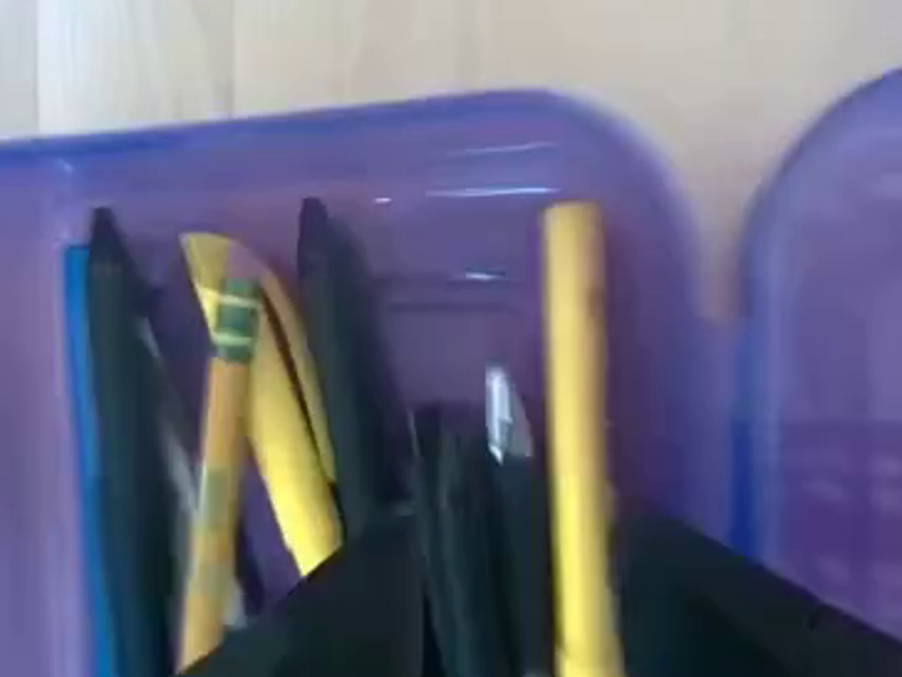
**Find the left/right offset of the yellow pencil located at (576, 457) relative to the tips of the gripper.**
Right 1.1 centimetres

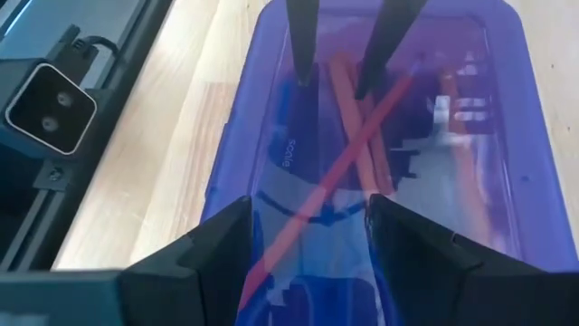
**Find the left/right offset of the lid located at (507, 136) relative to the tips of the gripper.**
Right 11.3 centimetres

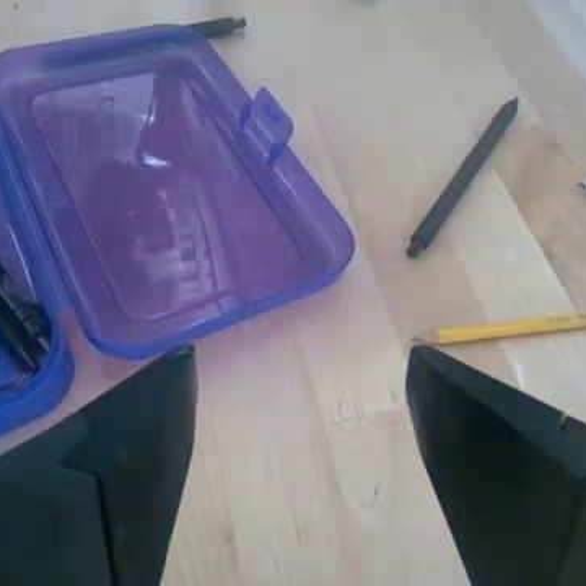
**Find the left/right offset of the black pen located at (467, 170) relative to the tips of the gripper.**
Right 11.2 centimetres

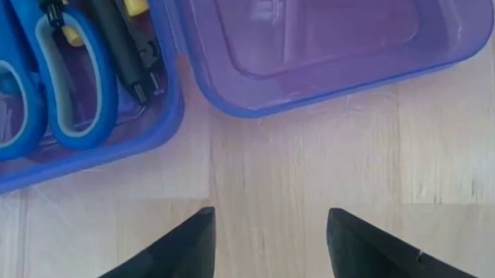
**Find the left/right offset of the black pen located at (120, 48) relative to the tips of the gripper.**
Left 6.6 centimetres

